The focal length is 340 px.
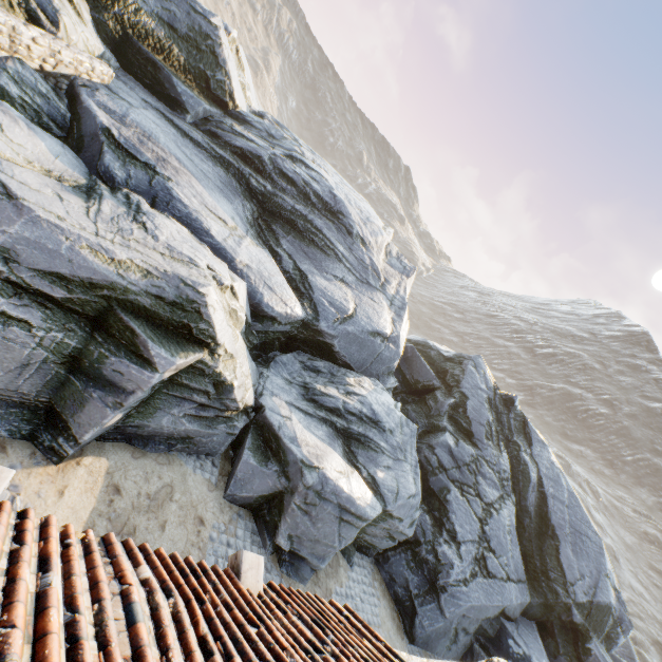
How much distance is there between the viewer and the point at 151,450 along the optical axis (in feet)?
24.8

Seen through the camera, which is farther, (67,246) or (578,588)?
(578,588)

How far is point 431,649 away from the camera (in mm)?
11383

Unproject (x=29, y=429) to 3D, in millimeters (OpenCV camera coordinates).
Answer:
(-5203, 1694, 5786)

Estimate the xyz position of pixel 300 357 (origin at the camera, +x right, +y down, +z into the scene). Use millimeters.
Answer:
(-1134, 981, 12474)

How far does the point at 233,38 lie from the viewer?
55.1 feet

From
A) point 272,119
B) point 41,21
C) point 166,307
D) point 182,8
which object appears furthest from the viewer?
point 272,119

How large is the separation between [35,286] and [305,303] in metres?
7.70

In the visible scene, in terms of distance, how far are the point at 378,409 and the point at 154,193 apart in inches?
384

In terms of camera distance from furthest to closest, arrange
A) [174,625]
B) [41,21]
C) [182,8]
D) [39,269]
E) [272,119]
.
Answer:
1. [272,119]
2. [182,8]
3. [41,21]
4. [39,269]
5. [174,625]

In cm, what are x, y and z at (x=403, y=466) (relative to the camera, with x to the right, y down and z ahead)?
(248, 461, 1149)

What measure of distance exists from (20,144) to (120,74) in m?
8.48

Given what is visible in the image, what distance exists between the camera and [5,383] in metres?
5.26

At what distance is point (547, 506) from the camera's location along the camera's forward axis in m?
15.2

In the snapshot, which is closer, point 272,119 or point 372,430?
point 372,430

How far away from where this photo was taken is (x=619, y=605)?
51.3 ft

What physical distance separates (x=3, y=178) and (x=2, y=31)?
5.97m

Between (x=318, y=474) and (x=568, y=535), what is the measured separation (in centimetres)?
1340

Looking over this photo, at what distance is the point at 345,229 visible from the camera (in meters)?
15.6

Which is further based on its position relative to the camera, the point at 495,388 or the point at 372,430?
the point at 495,388

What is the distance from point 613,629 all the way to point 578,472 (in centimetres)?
4244

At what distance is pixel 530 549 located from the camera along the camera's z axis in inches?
563

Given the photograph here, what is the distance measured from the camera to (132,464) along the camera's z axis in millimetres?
7047
